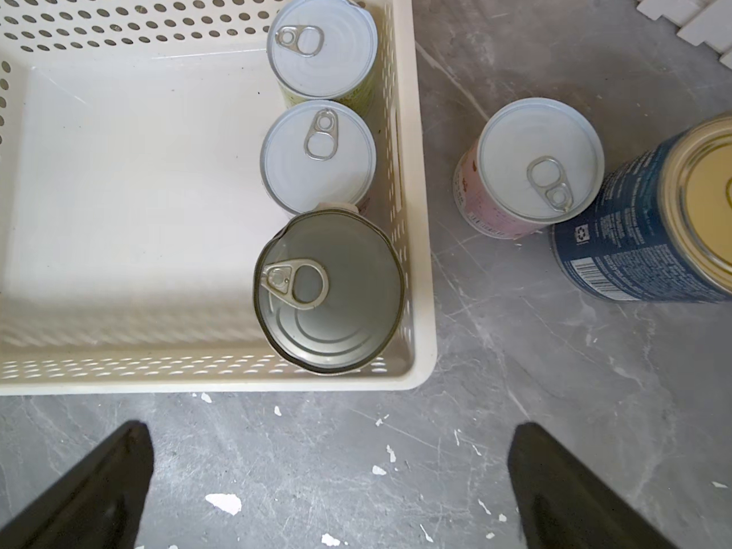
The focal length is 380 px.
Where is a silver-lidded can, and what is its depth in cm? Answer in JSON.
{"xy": [321, 41], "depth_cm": 25.9}
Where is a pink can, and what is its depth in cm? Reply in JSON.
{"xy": [530, 172], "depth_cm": 23.6}
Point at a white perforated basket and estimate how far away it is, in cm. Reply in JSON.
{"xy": [97, 84], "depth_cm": 33.5}
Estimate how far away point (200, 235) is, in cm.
30.5
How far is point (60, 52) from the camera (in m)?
0.324
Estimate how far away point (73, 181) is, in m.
0.322
